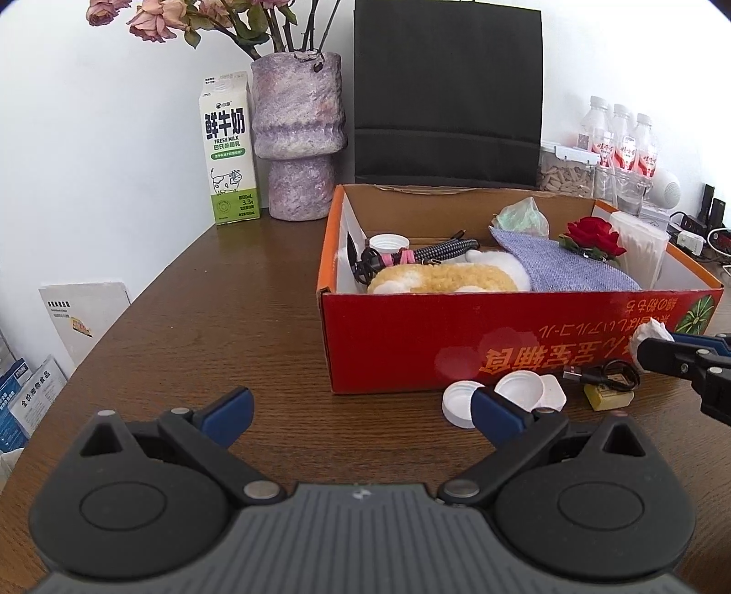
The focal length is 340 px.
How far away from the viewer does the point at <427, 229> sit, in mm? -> It's 375mm away.
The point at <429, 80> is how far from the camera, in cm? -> Approximately 36.5cm.
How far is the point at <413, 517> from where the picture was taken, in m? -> Depth: 0.051m.
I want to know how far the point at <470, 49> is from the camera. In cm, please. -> About 33.4cm.
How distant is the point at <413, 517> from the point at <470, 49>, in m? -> The distance is about 0.483m.
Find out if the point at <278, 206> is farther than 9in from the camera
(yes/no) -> Yes
